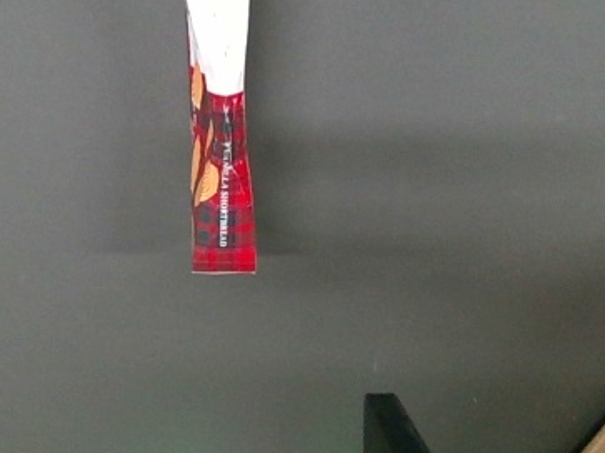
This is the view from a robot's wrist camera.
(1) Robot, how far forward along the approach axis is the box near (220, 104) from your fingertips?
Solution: approximately 22 cm
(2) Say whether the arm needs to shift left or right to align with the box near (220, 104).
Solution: right
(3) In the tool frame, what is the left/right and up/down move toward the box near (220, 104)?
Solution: 2 cm right; 7 cm up
